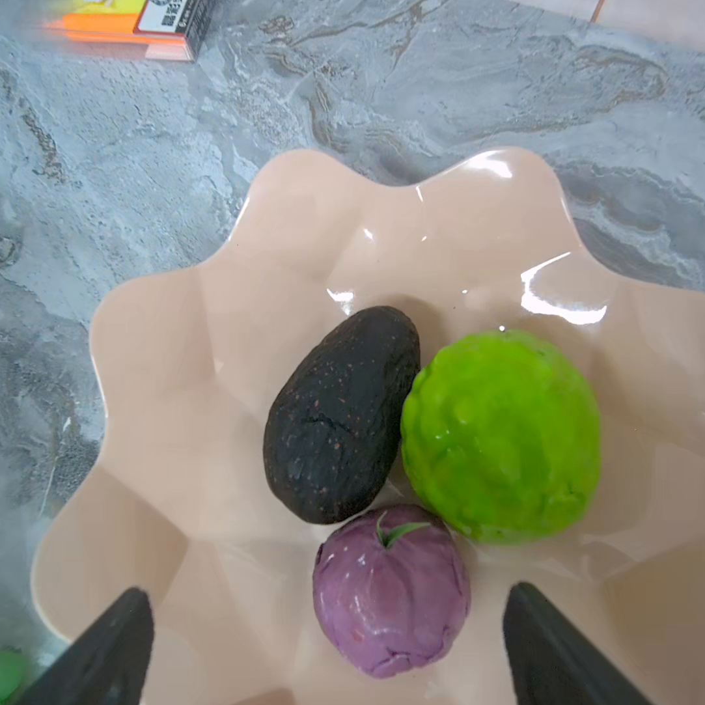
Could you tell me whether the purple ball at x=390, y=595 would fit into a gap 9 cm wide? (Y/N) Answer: Y
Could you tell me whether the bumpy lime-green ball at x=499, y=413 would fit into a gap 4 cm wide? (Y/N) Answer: N
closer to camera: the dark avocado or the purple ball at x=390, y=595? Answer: purple ball
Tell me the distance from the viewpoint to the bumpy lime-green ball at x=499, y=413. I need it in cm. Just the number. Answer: 14
